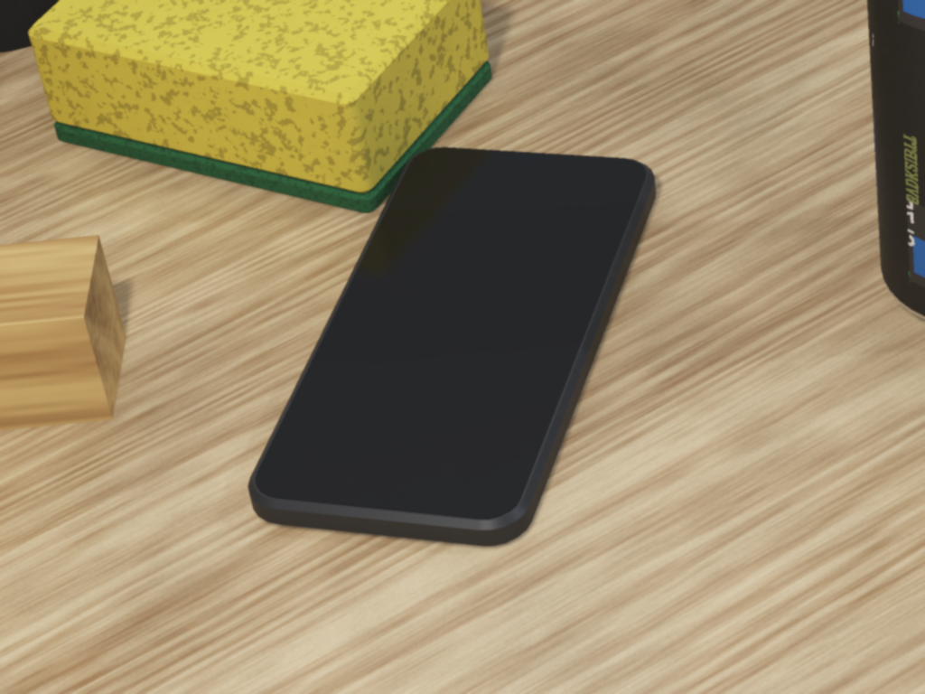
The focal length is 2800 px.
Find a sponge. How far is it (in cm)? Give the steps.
Pixel: (265, 86)
Edges: (49, 106), (466, 106)
Span in pixels = 466 - 49 = 417 px
True span: about 11.7 cm
Distance = focal length * true span / span in pixels = 2800 * 11.7 / 417 = 78.6 cm
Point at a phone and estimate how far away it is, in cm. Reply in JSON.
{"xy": [457, 348], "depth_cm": 68.2}
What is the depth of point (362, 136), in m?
0.73
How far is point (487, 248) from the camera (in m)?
0.71
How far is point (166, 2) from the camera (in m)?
0.77
